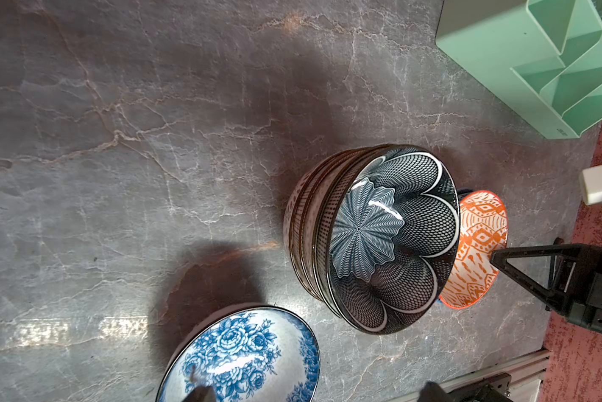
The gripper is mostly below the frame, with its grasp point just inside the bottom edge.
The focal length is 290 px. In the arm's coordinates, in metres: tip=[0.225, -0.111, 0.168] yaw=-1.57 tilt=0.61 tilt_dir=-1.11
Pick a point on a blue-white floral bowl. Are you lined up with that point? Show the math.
Blue-white floral bowl: at (255, 353)
Where the gripper would land if lowered straight down: (209, 266)
Offset right in the picture ≈ 0.030 m
Offset up in the picture ≈ -0.077 m
Picture right, in the arm's axes = (cos(yaw), sin(yaw)) = (cos(-1.57), sin(-1.57)) = (0.001, -1.000)
Picture up, in the arm's axes = (-sin(yaw), cos(yaw)) = (1.000, 0.001)
Move = offset right × picture right + offset up × picture up = 0.030 × (0.001, -1.000) + (-0.077) × (1.000, 0.001) = (-0.077, -0.030) m
Target = tip + move = (0.225, -0.111) + (-0.077, -0.030) = (0.148, -0.141) m
Length of the move = √((-0.077)² + (-0.030)²) = 0.083 m
Lined up (within 0.02 m)? 0.083 ≥ 0.02, so no
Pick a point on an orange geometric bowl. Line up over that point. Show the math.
Orange geometric bowl: at (484, 215)
Where the gripper would land if lowered straight down: (209, 266)
Offset right in the picture ≈ 0.274 m
Offset up in the picture ≈ 0.024 m
Picture right, in the arm's axes = (cos(yaw), sin(yaw)) = (cos(-1.57), sin(-1.57)) = (0.001, -1.000)
Picture up, in the arm's axes = (-sin(yaw), cos(yaw)) = (1.000, 0.001)
Move = offset right × picture right + offset up × picture up = 0.274 × (0.001, -1.000) + 0.024 × (1.000, 0.001) = (0.024, -0.274) m
Target = tip + move = (0.225, -0.111) + (0.024, -0.274) = (0.249, -0.385) m
Length of the move = √(0.024² + (-0.274)²) = 0.275 m
Lined up already (within 0.02 m)? 0.275 ≥ 0.02, so no
